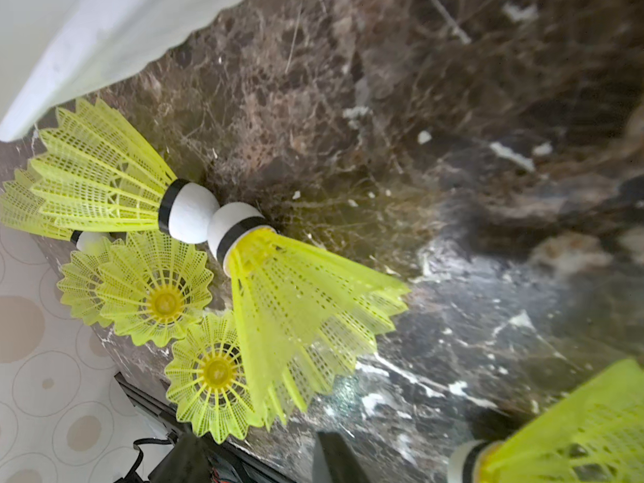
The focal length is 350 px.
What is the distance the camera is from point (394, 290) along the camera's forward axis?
0.408ft

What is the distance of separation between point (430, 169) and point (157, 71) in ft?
0.400

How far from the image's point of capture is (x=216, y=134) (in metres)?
0.145

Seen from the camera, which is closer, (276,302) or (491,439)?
(276,302)

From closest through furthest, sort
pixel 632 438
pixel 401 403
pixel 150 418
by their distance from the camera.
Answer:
pixel 632 438 < pixel 401 403 < pixel 150 418

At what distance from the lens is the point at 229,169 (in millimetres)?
151

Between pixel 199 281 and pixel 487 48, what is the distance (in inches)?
7.10

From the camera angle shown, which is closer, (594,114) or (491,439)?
(594,114)

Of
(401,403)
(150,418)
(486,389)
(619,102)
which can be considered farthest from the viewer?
(150,418)

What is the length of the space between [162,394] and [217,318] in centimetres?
32.6

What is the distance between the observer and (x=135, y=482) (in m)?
0.381

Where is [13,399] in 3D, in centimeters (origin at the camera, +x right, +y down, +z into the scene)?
(-51.4, 24.7, 49.1)

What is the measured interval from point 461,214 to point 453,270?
0.018m

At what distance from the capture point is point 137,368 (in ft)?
1.496

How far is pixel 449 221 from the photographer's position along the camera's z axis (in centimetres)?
11.0

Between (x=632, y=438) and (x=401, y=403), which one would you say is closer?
(x=632, y=438)

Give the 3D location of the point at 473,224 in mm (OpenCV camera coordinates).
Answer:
(41, -4, 106)

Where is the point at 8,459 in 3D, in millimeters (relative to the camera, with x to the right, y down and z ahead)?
(-513, 335, 479)

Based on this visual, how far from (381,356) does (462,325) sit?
4.1 cm

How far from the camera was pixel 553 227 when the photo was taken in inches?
3.79

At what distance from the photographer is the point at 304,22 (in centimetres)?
10.4

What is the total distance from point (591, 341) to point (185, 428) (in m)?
0.447

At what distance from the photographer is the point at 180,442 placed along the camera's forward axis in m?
0.081
